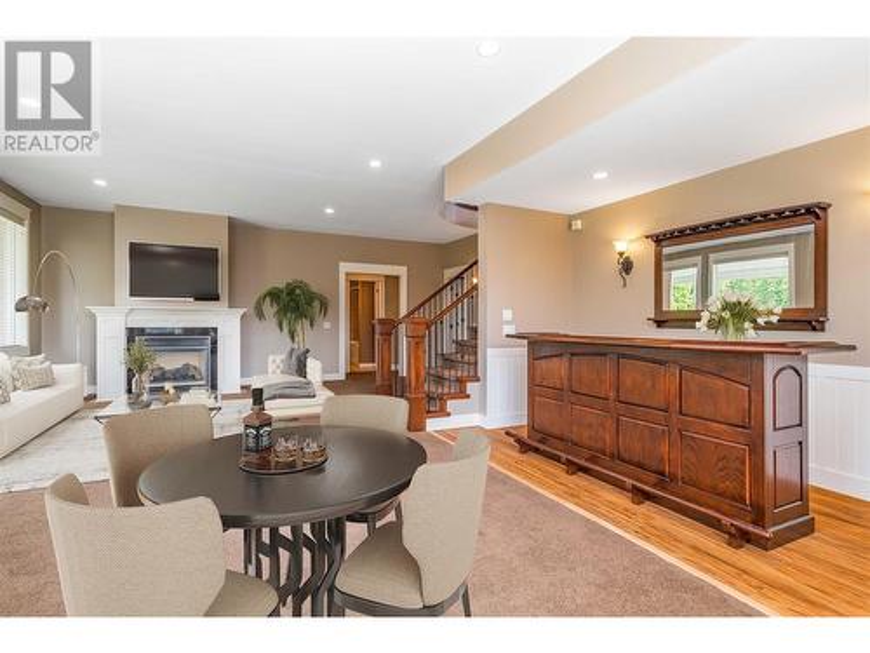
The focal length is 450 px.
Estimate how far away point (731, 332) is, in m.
2.850
